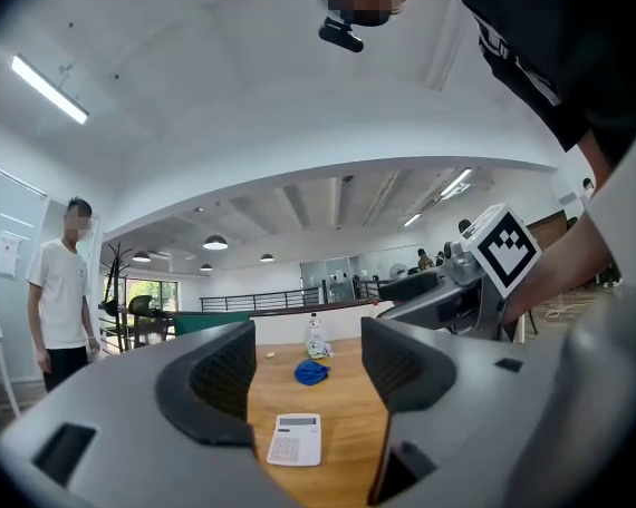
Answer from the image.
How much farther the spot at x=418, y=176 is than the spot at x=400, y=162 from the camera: 217 centimeters.
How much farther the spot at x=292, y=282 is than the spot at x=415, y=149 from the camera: 482 centimeters.
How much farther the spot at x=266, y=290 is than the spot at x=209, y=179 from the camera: 466 centimeters.
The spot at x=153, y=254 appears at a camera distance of 374 centimeters.
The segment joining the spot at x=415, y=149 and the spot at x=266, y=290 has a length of 607 centimeters.
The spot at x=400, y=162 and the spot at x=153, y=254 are 625 centimeters apart.
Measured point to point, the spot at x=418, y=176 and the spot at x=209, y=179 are 435 centimeters apart.
